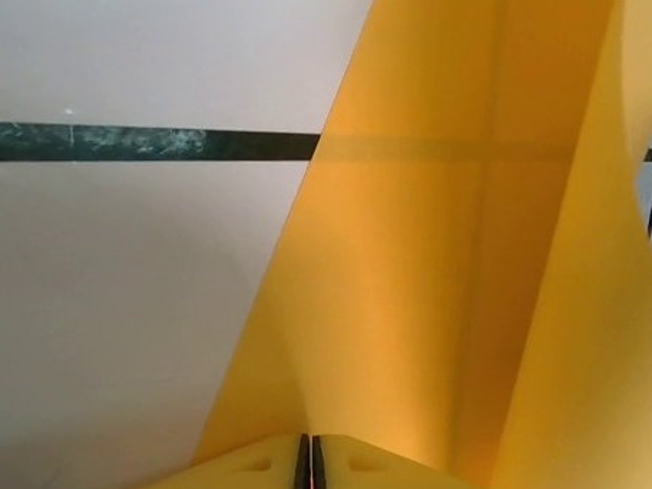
Estimate the real-world distance between point <499, 357> and point <35, 326>. -> 10.0 centimetres
Which of point <35, 326> and point <499, 357> is at the front, depth-wise? -> Point <35, 326>
From where this photo was taken, how far away is point <563, 96>? -> 13.0 centimetres
distance from camera to point <257, 221>? -> 8.2 centimetres
How far is point <244, 73> from me, looking through this camera? -> 7.6 centimetres
From this vantage point, how far off is point <45, 428>? -> 6.6 centimetres
Could you estimate how far point <40, 273> is from the camera? -> 6.2 centimetres
Length of the straight line joining point <244, 73> and point <45, 428>? -> 5.1 centimetres
